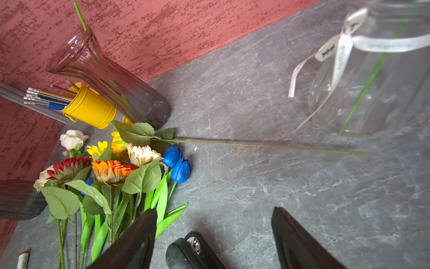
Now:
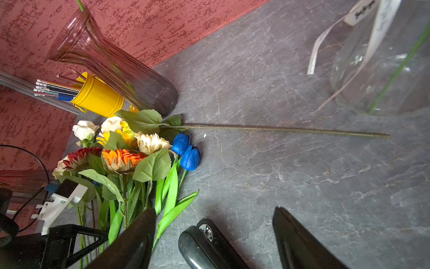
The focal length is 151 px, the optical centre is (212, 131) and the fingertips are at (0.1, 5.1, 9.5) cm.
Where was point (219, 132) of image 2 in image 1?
[209, 146]
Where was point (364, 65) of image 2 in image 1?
[330, 93]
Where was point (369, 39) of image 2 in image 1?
[332, 74]
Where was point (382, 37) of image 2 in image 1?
[341, 74]
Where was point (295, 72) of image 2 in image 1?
[279, 94]
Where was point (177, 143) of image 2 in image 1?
[168, 155]
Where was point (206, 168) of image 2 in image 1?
[195, 180]
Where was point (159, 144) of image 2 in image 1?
[151, 156]
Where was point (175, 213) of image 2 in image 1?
[164, 226]
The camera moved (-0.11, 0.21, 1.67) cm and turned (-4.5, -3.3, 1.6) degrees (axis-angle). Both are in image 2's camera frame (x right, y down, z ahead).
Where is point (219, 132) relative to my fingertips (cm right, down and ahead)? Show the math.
Same point in image 1: (209, 146)
Lens distortion: small
With the camera's turn undone = (209, 146) rotated by (4.5, 3.3, -1.6) degrees = (218, 134)
Parallax in y = 134 - 132 = 2 px, too small to triangulate
Depth by eye ~ 29.7 cm
Right of the camera = (x - centre x) * depth / focal length = (219 - 212) * 29.7 / 151 = 1.4 cm
Down from the camera = (y - centre y) * depth / focal length = (132 - 131) * 29.7 / 151 = 0.2 cm
From the fingertips = (right, down, depth) - fingertips = (1.4, 0.2, 29.7) - (0.1, 5.1, 9.5) = (1.3, -4.9, 20.2) cm
Between the fingers? no
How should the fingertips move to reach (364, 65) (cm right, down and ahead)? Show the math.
Same point in image 1: (330, 93)
Lens distortion: small
With the camera's turn undone = (330, 93) rotated by (4.5, 3.3, -1.6) degrees = (347, 74)
Parallax in x = 347 - 364 = -17 px
Pixels from centre = 347 - 212 = 135 px
Depth = (focal length * move right - pixels from centre * move ahead) / parallax = (151 * (-0.11) - 135 * 1.67) / (-17) = (-16.61 - 225.45) / (-17) = -242.06 / (-17) = 14.2 cm
Right of the camera ~ 14.4 cm
Down from the camera ~ -5.8 cm
From the fingertips = (right, down, depth) - fingertips = (14.4, -5.8, 14.2) - (0.1, 5.1, 9.5) = (14.3, -10.9, 4.7) cm
Between the fingers? no
